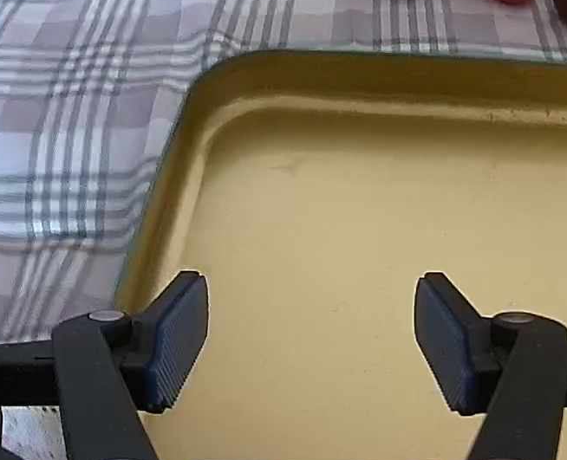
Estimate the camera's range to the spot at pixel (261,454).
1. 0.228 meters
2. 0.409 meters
1
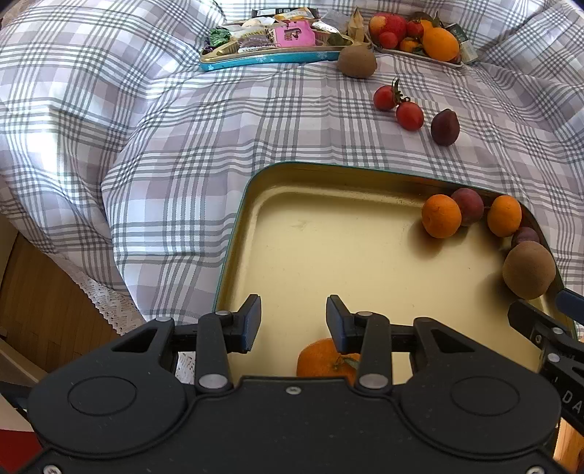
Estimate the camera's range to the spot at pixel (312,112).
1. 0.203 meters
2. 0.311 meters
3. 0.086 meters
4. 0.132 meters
2
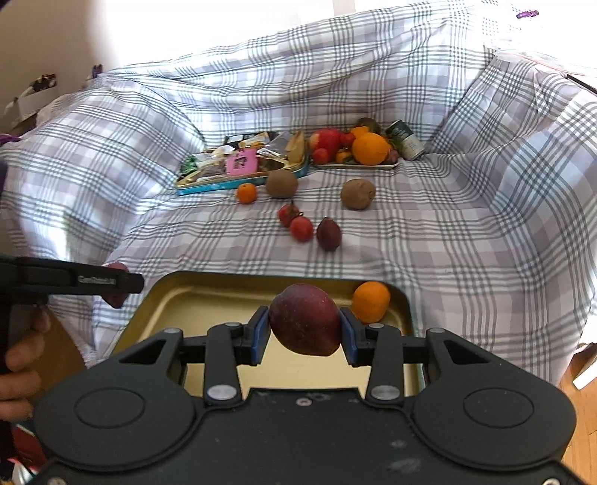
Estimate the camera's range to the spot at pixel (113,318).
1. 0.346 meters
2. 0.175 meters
1
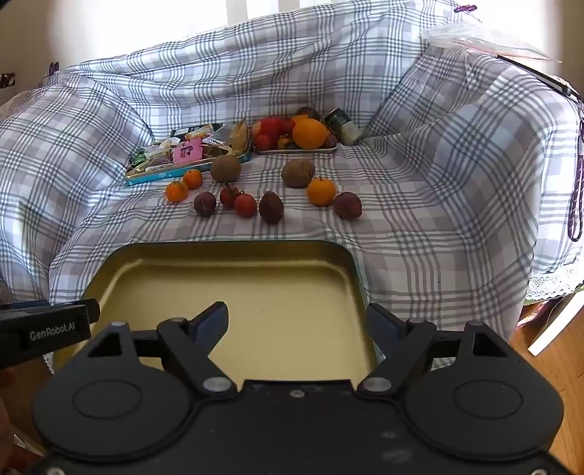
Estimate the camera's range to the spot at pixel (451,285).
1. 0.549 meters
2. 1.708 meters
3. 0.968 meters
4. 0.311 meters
4
